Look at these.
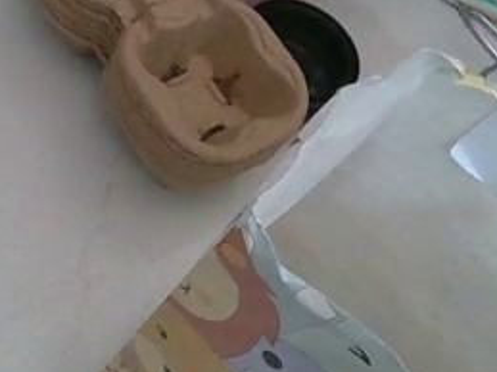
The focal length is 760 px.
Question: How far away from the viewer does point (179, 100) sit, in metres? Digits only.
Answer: 0.469

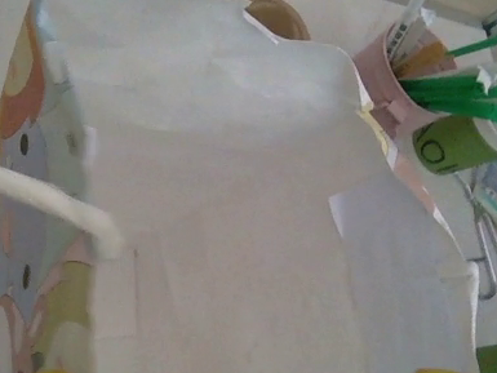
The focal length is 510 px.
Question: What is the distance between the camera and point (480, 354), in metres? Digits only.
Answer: 0.450

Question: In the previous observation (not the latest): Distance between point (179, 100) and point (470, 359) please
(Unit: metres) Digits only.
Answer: 0.235

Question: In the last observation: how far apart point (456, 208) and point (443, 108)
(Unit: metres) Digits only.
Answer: 0.223

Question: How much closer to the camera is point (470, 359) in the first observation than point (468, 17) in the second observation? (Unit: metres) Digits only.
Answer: 0.453

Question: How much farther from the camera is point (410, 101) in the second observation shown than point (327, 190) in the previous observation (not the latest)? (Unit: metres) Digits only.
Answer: 0.121

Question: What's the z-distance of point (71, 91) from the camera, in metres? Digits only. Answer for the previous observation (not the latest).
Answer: 0.487

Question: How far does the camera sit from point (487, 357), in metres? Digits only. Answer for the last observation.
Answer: 0.437

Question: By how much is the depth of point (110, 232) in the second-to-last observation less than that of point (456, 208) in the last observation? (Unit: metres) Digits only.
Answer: 0.133

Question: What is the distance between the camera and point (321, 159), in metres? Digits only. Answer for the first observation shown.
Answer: 0.253

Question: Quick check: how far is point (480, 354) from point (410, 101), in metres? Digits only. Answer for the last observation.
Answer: 0.233

